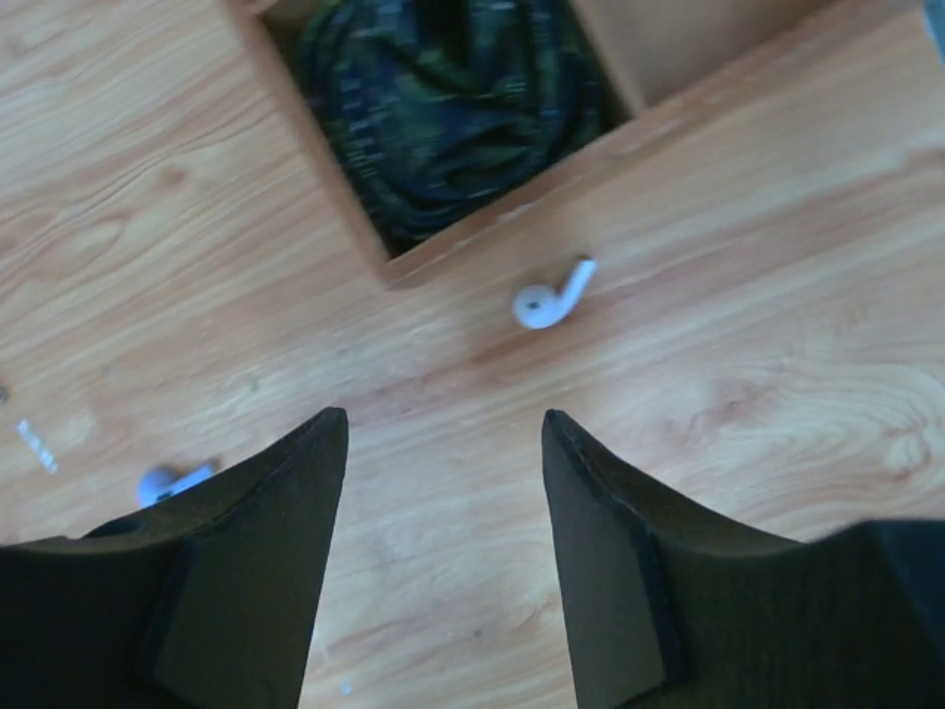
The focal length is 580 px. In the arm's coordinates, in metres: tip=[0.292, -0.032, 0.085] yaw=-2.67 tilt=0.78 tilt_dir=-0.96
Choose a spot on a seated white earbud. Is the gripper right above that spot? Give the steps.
Seated white earbud: pixel (539, 306)
Going straight down, the gripper lands at: (476, 385)
Error right in the picture: about 0.023 m
Error up in the picture: about 0.031 m
Picture right, in the arm's axes = (cos(yaw), sin(yaw)) = (cos(-2.67), sin(-2.67)) = (-0.891, -0.454)
Picture up, in the arm's axes = (-sin(yaw), cos(yaw)) = (0.454, -0.891)
Move = error right * picture right + error up * picture up = 0.023 * (-0.891, -0.454) + 0.031 * (0.454, -0.891) = (-0.006, -0.038) m
Goal = tip + move = (0.292, -0.032) + (-0.006, -0.038) = (0.286, -0.070) m
Distance to move = sqrt((-0.006)^2 + (-0.038)^2) = 0.038 m
Lined up (within 0.02 m)? 0.038 >= 0.02, so no
